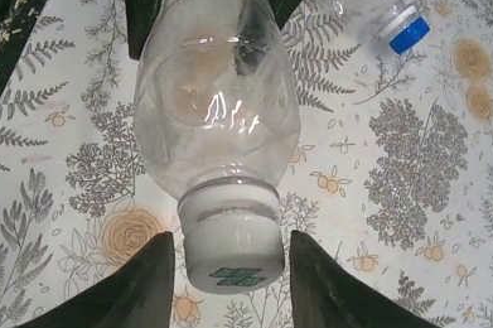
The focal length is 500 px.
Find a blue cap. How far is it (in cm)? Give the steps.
Location: (417, 29)
Edges: (395, 49), (427, 21)
Apparent size = √((427 − 395)² + (49 − 21)²) = 43 px
Actual size ≈ 3.0 cm
Distance from the camera = focal length × actual size / apparent size = 500 × 3.0 / 43 = 34.9 cm
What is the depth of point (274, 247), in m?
0.143
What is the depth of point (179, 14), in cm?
16.8
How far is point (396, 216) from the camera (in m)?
0.369
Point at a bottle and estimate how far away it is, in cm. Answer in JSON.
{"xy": [216, 106], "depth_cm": 15.4}
